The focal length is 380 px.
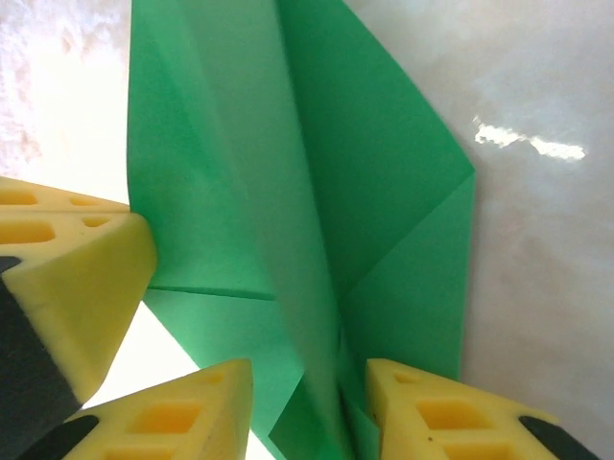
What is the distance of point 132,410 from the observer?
6.5 cm

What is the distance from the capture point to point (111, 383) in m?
0.24

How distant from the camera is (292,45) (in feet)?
0.28

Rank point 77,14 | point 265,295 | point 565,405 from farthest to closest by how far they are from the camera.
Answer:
point 77,14
point 265,295
point 565,405

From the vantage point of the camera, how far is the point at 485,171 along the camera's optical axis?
7.4cm

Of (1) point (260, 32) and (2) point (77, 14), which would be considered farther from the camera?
(2) point (77, 14)

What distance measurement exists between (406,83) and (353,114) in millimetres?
13

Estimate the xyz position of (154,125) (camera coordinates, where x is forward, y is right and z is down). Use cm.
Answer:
(8.8, -3.6, -2.6)

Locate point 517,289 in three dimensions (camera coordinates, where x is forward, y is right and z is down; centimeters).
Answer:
(7.4, 4.2, 1.1)

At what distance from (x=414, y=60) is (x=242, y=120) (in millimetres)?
39

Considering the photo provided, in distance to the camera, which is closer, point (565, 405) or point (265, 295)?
point (565, 405)

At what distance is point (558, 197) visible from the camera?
2.65 inches

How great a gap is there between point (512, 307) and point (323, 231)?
4.5 centimetres

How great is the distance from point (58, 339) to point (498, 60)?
91 mm

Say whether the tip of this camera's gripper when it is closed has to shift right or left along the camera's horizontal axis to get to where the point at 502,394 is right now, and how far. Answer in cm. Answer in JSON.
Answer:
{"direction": "right", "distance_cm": 4.1}

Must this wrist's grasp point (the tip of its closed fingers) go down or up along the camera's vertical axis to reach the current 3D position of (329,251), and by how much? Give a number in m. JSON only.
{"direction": "up", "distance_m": 0.031}

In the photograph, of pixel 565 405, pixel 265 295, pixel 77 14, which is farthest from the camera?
pixel 77 14

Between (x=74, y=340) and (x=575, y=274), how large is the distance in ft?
0.29

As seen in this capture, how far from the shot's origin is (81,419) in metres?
0.06

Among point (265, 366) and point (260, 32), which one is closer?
point (260, 32)

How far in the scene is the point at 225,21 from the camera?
0.07m

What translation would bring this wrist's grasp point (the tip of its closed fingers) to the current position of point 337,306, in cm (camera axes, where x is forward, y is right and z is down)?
(0.4, 0.7, -1.7)

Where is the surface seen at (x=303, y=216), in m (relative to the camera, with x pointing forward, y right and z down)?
(0.089, -0.001, -0.004)

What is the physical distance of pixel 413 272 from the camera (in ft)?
0.28

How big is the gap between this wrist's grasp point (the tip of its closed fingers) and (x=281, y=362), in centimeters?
1.0

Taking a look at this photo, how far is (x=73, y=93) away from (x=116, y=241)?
0.533 feet

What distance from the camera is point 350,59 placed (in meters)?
0.08
